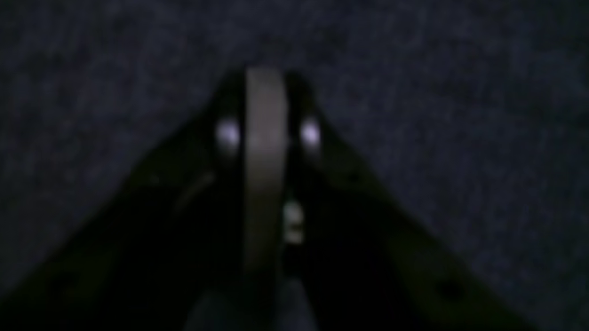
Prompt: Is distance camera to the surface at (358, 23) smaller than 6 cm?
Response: no

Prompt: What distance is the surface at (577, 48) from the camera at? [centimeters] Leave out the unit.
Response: 14.1

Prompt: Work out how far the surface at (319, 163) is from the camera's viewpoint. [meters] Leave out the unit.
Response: 0.091

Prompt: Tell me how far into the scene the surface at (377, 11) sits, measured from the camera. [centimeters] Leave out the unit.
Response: 12.3

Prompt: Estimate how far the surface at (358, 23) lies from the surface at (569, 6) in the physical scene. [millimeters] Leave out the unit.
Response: 65

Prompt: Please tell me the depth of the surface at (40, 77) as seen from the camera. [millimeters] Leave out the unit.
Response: 102

